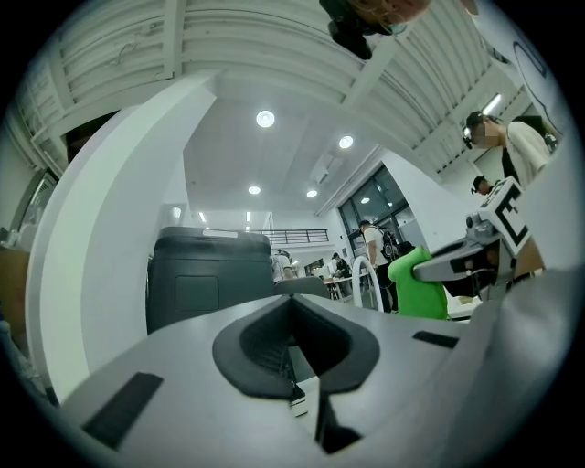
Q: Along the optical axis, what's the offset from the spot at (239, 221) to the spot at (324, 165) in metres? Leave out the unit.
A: -1.10
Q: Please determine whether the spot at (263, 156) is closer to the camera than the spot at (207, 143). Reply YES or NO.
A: NO
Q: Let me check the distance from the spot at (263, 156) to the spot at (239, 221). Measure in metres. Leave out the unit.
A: 3.04
